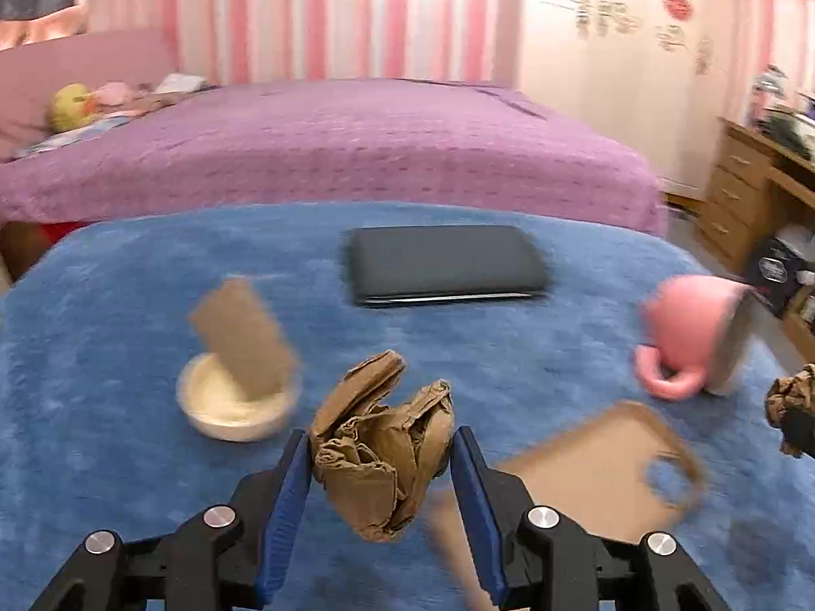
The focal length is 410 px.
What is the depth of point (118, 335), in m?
0.247
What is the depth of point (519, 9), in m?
1.601
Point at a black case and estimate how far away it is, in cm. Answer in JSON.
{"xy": [446, 265], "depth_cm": 29.8}
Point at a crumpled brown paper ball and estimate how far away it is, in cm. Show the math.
Location: (383, 455)
Opposite edges: (319, 409), (434, 478)
Span in pixels = sqrt((434 - 319)^2 + (478 - 409)^2) = 134 px
Actual span ≈ 3.8 cm
Depth = focal length * actual span / span in pixels = 410 * 3.8 / 134 = 11.6 cm
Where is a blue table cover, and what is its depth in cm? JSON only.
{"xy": [81, 449], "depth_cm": 17.8}
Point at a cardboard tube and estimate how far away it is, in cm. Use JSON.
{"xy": [244, 331], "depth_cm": 19.0}
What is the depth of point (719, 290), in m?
0.194
